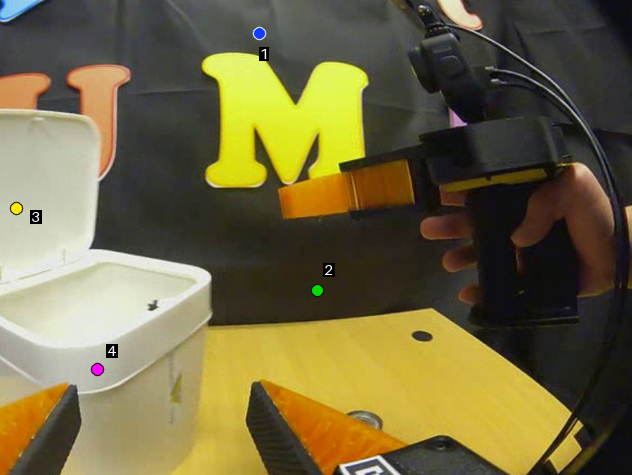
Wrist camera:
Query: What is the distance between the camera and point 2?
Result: 75.9 cm
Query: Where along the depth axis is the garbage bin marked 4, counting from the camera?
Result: 17.4 cm
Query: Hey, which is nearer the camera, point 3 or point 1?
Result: Point 3
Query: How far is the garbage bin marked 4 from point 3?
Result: 21.5 cm
